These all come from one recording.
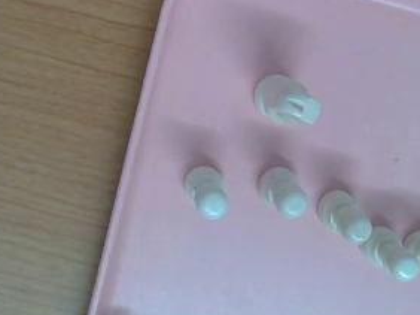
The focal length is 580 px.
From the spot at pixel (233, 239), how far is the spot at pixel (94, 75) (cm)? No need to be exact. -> 9 cm
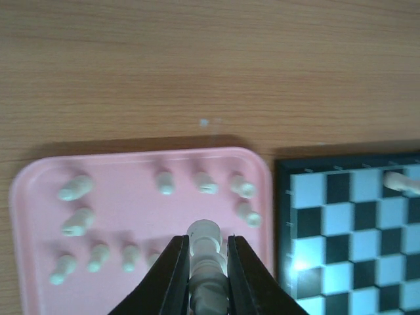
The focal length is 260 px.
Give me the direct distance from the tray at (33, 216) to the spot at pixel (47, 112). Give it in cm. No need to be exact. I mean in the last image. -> 9 cm
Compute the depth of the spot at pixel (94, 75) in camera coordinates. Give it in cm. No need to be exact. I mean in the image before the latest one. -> 22 cm
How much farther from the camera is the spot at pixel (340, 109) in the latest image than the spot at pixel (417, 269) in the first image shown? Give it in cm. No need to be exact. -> 4 cm
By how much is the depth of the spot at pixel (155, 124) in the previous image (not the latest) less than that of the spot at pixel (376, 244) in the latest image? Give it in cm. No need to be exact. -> 4 cm
